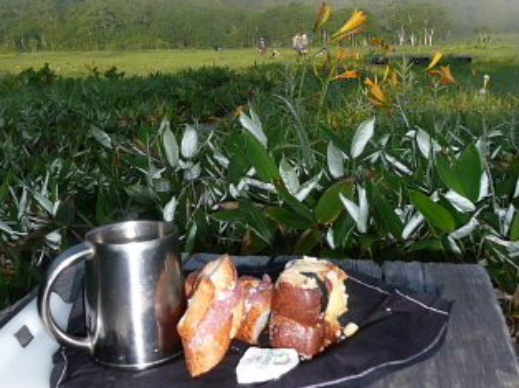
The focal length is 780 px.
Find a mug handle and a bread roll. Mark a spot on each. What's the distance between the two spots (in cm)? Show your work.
Mug handle: pixel (48, 288), depth ≈ 49.0 cm
Bread roll: pixel (212, 316), depth ≈ 48.2 cm
Offset across the image ≈ 10.4 cm
Depth offset = 49.0 - 48.2 = 0.8 cm
Distance = sqrt(offset across the image^2 + depth offset^2) = sqrt(10.4^2 + 0.8^2) = 10.4 cm
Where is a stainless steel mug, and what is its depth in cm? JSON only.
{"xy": [124, 294], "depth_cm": 48.8}
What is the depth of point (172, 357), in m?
0.497
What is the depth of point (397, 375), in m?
0.484
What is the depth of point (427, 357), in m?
0.486
